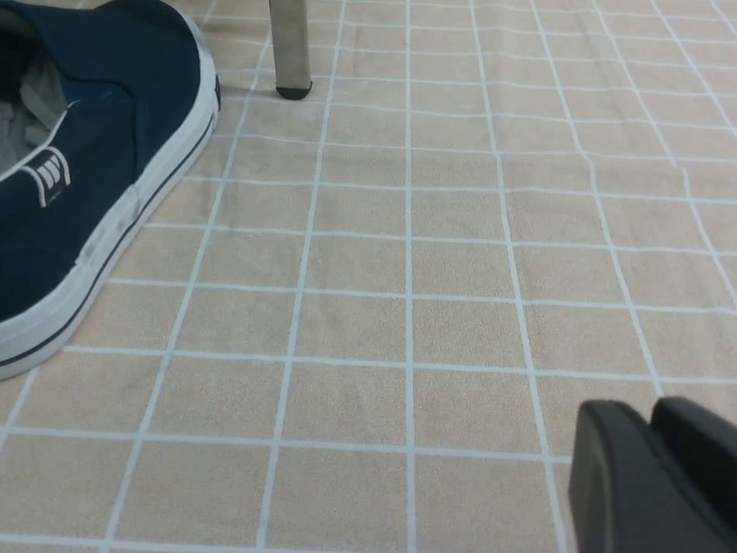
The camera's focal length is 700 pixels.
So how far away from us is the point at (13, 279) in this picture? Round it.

0.26 m

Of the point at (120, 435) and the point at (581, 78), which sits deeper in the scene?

the point at (581, 78)

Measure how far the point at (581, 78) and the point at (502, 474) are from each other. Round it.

0.31 m

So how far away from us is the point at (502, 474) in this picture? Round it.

0.26 m

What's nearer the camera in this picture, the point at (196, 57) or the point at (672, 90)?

the point at (196, 57)

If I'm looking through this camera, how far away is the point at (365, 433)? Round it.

0.27 m

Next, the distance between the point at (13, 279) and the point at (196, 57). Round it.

0.17 m

